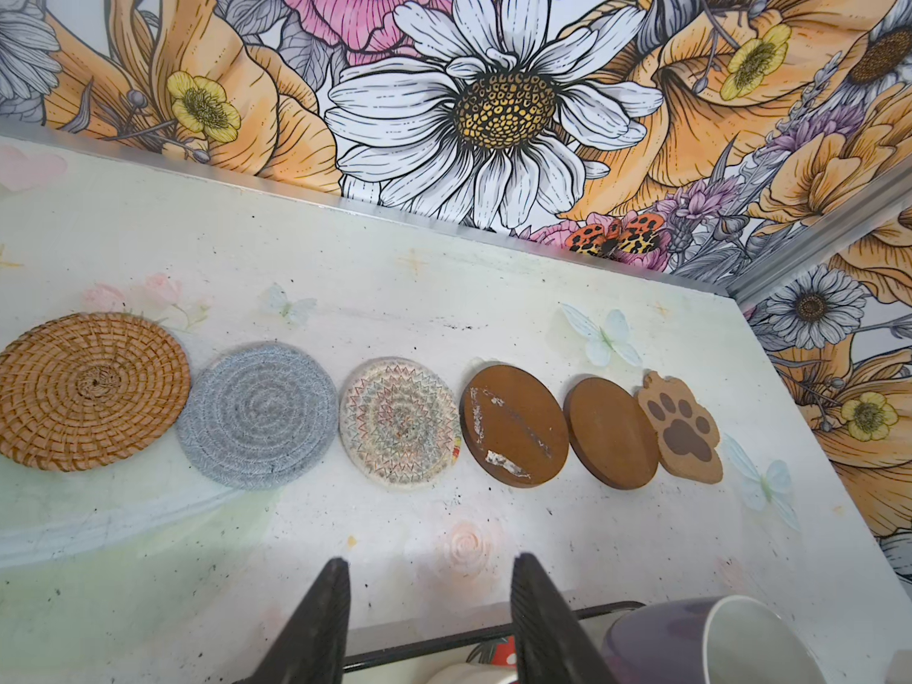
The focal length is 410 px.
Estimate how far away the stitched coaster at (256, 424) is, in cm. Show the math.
Actual size ≈ 10.1 cm
Opposite edges: (216, 362), (302, 473)
Apparent size = √((302 − 216)² + (473 − 362)²) = 140 px
Distance = focal length × actual size ÷ apparent size = 410 × 10.1 ÷ 140 = 29.6 cm
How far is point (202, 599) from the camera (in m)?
0.238
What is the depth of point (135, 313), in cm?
30.6
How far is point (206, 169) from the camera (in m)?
0.417
